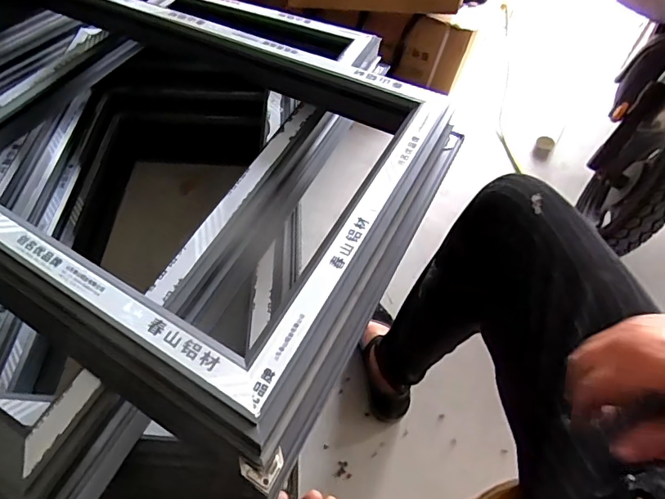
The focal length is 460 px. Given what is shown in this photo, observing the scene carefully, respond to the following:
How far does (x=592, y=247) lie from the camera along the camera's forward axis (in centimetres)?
52.9

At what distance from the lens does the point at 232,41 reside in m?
0.671

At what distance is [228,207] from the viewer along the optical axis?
0.568 meters

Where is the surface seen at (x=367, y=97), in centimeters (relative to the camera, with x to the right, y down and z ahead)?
(4.6, -21.4, 64.0)

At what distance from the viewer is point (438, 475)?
0.875 m

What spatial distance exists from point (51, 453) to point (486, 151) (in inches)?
57.92

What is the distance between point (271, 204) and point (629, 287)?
406 mm

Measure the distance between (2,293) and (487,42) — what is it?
141.6 cm

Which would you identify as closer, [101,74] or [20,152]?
[20,152]

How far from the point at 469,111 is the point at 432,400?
3.017ft

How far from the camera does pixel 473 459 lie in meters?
0.897

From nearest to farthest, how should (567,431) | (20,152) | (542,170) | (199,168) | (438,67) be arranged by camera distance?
(567,431), (20,152), (199,168), (542,170), (438,67)

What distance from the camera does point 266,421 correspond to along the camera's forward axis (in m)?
0.367

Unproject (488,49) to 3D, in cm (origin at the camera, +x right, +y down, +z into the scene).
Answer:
(45.7, -60.7, 141.9)

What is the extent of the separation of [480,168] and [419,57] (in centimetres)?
41.5

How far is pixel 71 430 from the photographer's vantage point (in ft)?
1.347

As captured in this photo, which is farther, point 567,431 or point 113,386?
point 567,431

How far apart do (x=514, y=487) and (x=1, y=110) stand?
0.851 m

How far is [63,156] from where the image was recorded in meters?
0.851

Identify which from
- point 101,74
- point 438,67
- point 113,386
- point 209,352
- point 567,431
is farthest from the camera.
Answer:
point 438,67

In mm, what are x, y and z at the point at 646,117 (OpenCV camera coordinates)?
(623, -277, 1029)

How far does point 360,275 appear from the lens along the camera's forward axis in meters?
0.479

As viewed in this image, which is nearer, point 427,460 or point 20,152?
point 20,152
